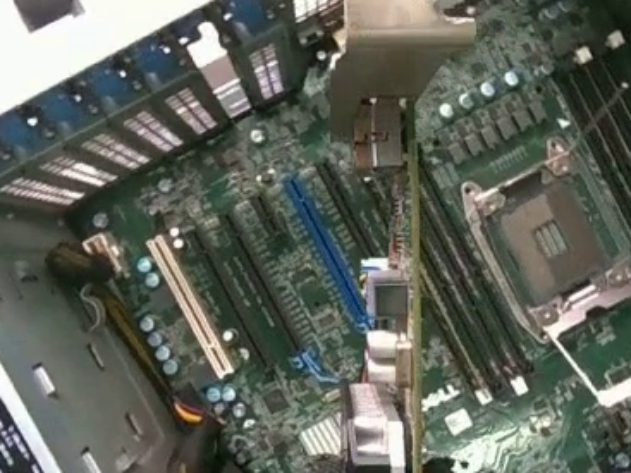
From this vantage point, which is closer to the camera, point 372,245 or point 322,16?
point 322,16

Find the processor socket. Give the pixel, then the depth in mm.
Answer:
(559,227), 385 mm

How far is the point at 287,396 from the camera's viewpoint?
0.386m

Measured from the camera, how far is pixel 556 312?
1.243 feet

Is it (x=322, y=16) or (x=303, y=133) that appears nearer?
(x=322, y=16)

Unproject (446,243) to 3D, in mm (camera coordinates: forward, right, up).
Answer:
(386, 75, -4)

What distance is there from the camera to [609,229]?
1.265 ft

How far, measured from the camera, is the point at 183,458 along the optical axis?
0.318 metres

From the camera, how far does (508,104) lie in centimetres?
38.9

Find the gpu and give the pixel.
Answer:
[387,356]

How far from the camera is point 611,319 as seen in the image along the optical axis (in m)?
0.385

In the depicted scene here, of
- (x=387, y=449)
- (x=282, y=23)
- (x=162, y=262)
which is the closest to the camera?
(x=387, y=449)

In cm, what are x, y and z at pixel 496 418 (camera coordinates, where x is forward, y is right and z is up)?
(38.3, 10.5, -10.6)

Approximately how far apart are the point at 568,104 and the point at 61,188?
281 mm

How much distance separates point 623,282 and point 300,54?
0.220m

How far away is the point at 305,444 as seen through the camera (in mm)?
380

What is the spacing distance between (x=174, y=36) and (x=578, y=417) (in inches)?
11.75

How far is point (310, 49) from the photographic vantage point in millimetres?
382

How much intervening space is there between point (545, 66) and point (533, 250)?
0.105m
